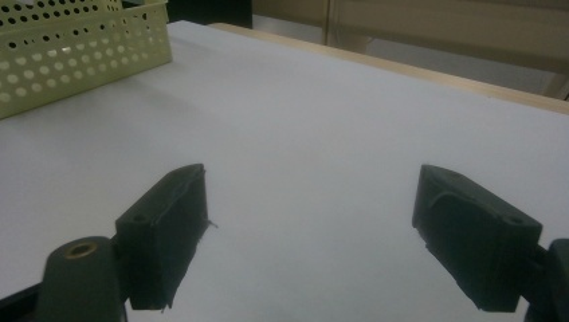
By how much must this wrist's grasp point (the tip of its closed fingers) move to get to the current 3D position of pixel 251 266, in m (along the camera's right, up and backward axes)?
(-0.029, -0.057, -0.065)

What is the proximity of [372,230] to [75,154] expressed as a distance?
0.870ft

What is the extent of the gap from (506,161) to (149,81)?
414mm

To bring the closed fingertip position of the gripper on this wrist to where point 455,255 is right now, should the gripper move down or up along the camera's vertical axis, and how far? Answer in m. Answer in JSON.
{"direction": "down", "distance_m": 0.019}

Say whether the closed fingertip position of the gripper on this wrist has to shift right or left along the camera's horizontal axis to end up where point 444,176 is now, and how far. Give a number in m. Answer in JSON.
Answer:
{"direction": "right", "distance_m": 0.039}

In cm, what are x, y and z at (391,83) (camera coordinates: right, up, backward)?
(13.9, 10.0, -37.8)

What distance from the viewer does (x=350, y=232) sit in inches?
7.70

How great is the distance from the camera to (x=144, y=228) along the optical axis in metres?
0.062

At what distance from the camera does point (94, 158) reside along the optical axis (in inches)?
10.25

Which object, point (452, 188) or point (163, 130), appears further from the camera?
point (163, 130)

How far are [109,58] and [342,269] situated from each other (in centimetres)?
38.4

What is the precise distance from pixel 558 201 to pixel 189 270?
266 millimetres

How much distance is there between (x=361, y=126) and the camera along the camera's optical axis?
0.298 metres

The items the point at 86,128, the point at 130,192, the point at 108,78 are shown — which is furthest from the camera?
the point at 108,78

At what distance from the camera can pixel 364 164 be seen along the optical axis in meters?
0.251

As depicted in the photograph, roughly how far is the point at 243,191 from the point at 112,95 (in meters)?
0.247

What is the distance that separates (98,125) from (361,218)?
0.280 m

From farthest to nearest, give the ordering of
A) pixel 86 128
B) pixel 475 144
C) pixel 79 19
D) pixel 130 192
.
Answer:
pixel 79 19 > pixel 86 128 > pixel 475 144 > pixel 130 192

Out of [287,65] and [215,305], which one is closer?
[215,305]

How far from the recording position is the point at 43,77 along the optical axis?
1.083 feet

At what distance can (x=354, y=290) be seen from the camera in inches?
6.48

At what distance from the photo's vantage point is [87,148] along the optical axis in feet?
0.895

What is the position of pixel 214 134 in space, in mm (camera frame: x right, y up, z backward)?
(-69, 26, -288)

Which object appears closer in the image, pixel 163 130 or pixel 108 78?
pixel 163 130

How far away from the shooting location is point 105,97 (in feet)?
1.164

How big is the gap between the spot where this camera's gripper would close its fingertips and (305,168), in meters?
0.135

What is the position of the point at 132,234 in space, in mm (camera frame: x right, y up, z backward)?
(-33, -16, -62)
